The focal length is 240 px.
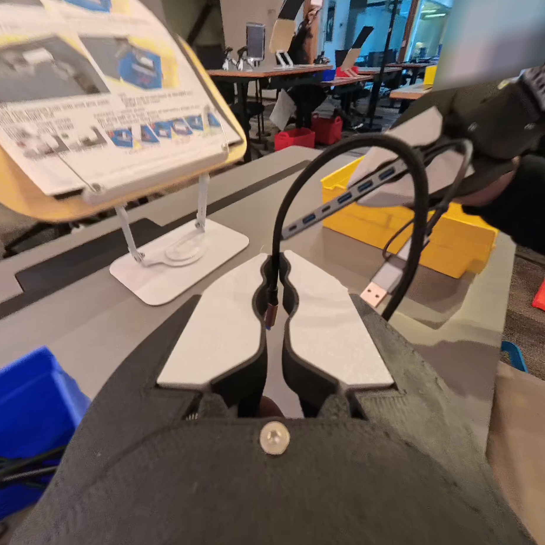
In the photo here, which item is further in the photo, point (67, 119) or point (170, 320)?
point (67, 119)

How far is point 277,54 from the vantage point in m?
2.343

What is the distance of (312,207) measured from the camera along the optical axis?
1.922ft

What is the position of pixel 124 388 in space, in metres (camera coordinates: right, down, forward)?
(-0.038, 0.030, 0.063)

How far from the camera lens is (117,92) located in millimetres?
323

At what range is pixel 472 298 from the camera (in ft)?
1.179

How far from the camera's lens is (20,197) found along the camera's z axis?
0.816ft

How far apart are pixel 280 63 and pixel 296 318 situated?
10.802 ft

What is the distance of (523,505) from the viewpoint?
0.202 meters

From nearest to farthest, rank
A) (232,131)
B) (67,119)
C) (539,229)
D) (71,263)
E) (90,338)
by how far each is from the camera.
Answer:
(539,229), (67,119), (90,338), (232,131), (71,263)

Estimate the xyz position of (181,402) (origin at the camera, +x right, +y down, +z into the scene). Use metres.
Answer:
(-0.022, 0.032, 0.059)

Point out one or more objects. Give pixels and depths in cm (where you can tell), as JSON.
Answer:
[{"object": "tilted instruction sheet", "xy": [94, 98], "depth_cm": 30.6}, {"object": "silver plug", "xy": [376, 292], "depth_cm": 14.7}, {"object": "white stand", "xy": [177, 259], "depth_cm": 43.6}, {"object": "grey table", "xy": [85, 320], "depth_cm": 35.4}, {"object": "yellow bin", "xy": [391, 226], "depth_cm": 41.0}, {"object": "black braided USB cable", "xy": [279, 219]}]

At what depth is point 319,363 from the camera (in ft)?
0.222

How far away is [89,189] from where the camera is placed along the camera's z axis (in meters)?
0.266

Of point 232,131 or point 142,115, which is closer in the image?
point 142,115

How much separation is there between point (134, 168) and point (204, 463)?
0.350m

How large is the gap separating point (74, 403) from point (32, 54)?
0.387 m

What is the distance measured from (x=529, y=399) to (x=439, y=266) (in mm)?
202
